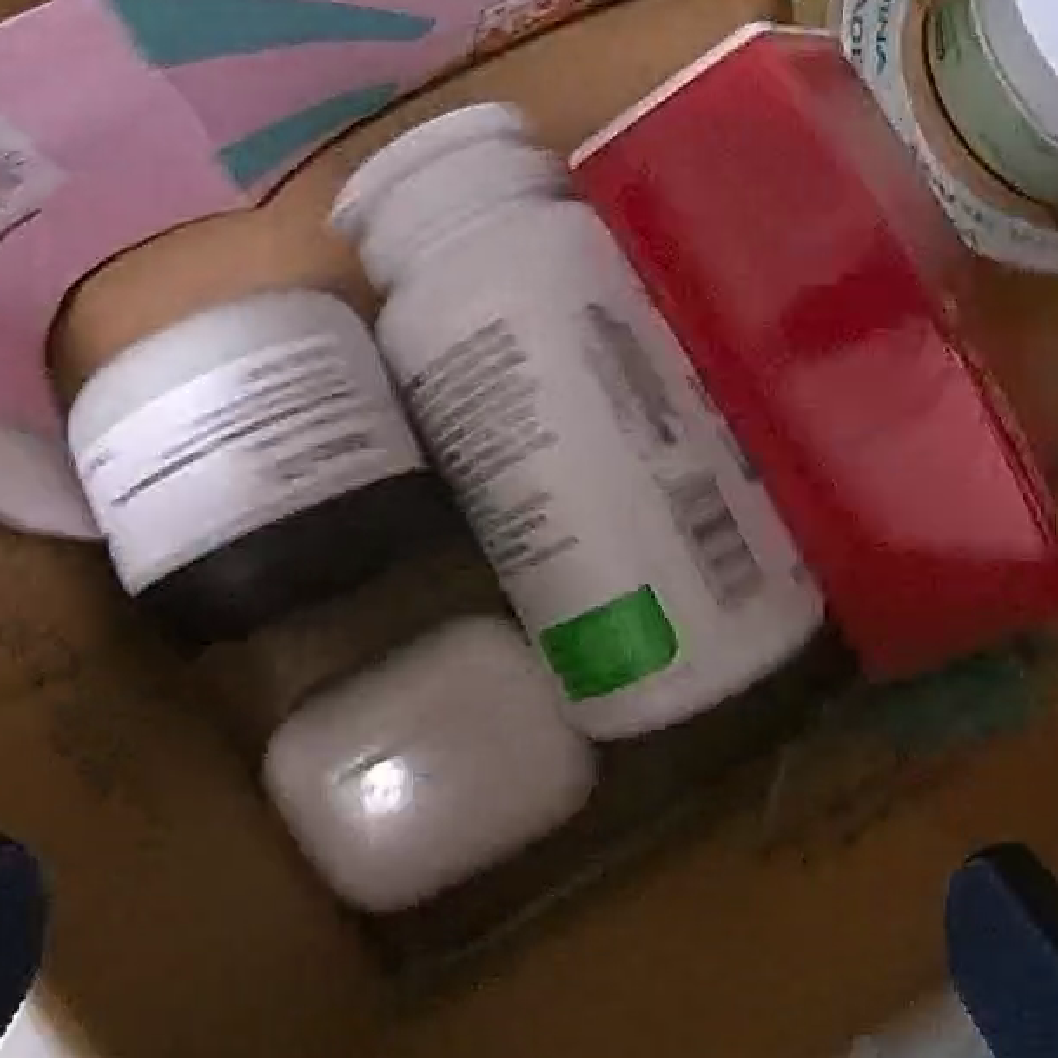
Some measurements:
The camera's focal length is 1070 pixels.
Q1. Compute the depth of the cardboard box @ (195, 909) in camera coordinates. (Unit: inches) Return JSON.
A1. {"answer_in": 6.2}

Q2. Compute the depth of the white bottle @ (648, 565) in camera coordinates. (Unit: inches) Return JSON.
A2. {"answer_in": 6.7}

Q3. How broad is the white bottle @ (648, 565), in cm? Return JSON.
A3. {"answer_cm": 4.5}

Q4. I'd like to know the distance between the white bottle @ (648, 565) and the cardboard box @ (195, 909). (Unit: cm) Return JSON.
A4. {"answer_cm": 9.1}

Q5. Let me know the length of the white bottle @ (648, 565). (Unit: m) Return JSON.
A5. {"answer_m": 0.112}

